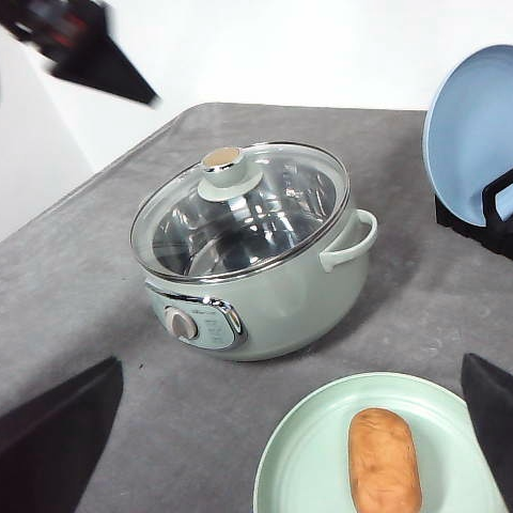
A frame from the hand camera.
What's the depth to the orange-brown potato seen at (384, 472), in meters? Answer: Around 0.352 m.
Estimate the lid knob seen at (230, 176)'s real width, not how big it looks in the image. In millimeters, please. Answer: It measures about 60 mm.
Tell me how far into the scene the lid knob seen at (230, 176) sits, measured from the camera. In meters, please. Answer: Roughly 0.481 m from the viewpoint.
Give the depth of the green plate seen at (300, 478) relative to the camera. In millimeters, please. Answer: Around 411 mm.
